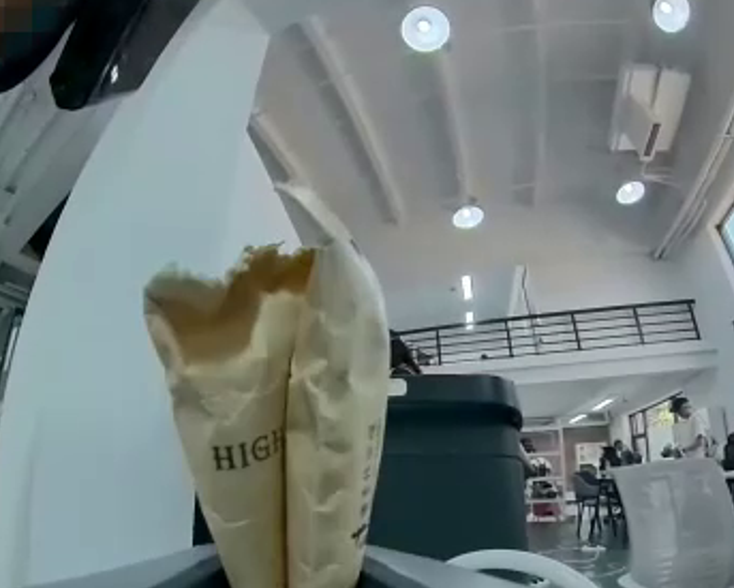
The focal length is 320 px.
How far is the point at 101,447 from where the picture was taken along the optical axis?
25.9 cm

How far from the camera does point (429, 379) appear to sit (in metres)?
0.416

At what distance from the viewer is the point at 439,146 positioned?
4.901m

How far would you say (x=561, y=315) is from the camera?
16.783 feet

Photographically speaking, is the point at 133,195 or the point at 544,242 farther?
the point at 544,242

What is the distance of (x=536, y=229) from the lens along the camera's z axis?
5684 millimetres

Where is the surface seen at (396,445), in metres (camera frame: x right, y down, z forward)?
(0.050, 0.212, 0.432)

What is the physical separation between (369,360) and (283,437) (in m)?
0.023

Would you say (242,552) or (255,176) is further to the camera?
(255,176)

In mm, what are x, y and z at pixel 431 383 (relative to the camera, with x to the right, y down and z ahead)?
(86, 113, 415)

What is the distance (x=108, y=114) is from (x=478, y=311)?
586.9 cm

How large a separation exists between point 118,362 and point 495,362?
532.1 centimetres

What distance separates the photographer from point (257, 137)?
4.464m

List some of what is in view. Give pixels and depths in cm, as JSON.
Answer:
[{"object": "paper packet", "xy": [274, 456], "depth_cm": 5.7}]

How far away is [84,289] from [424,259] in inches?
238.20

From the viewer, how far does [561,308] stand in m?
5.375

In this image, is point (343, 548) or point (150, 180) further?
point (150, 180)

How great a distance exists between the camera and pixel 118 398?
30.4 cm
